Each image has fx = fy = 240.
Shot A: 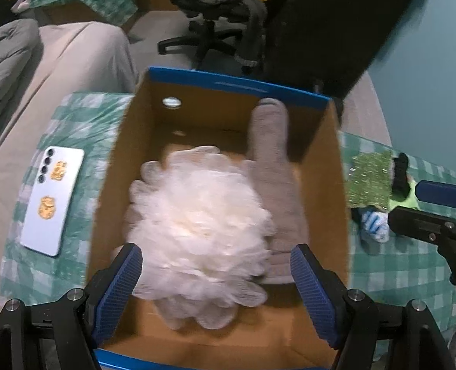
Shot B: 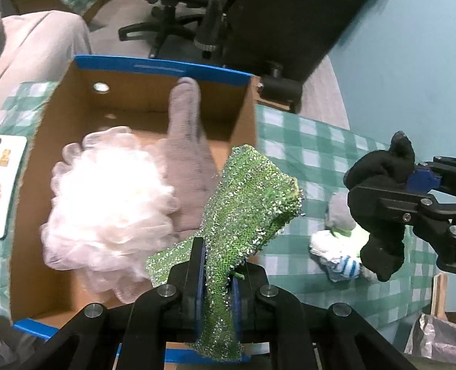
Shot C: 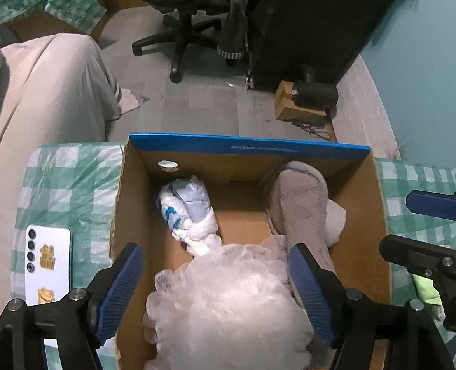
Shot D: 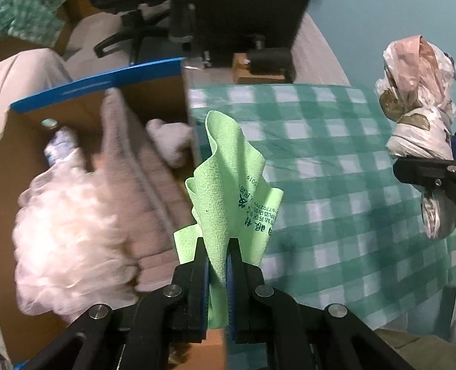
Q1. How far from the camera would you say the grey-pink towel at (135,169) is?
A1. 0.200 m.

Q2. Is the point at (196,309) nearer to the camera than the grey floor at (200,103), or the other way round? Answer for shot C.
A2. The point at (196,309).

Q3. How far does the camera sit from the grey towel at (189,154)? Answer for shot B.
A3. 0.235 m.

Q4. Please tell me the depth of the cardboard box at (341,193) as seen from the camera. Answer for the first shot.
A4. 0.227 m.

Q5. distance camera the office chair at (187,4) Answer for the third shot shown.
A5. 0.737 m.

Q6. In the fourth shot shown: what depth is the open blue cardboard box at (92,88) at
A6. 0.211 m.

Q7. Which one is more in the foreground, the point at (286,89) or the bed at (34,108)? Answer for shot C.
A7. The bed at (34,108).

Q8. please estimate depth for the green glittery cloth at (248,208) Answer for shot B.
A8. 0.095 m.

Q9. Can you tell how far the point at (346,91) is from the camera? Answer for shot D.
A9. 0.353 m.

